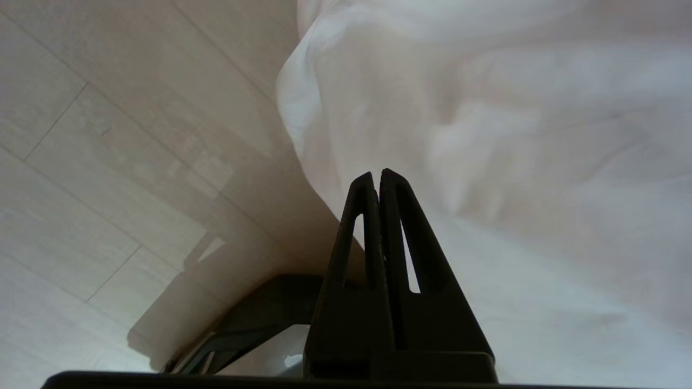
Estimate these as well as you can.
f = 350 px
**Question:** Could you estimate how far the spot at (46, 119) is from the camera? I need it in metres.
**Answer:** about 0.615 m

**Question:** Say which is more distant from the camera: the spot at (201, 49) or the spot at (98, 287).
**Answer:** the spot at (98, 287)

**Question:** Depth estimate for the spot at (66, 105), please. I need it in metres.
**Answer:** about 0.606 m

**Question:** In this picture, how far from the camera is the spot at (234, 201)? I need it in metres.
**Answer:** about 0.698 m

**Question:** At what distance from the camera does the spot at (297, 238) appear? I need it in metres.
**Answer:** about 0.739 m

**Question:** What is the depth value of the spot at (128, 207)? I need it in metres.
**Answer:** about 0.688 m

**Question:** what's the real distance the spot at (46, 119) to the spot at (98, 287)
I need it in metres.
**Answer:** about 0.360 m

**Question:** distance from the spot at (66, 105) to the spot at (201, 49)? I need it in metres.
**Answer:** about 0.269 m

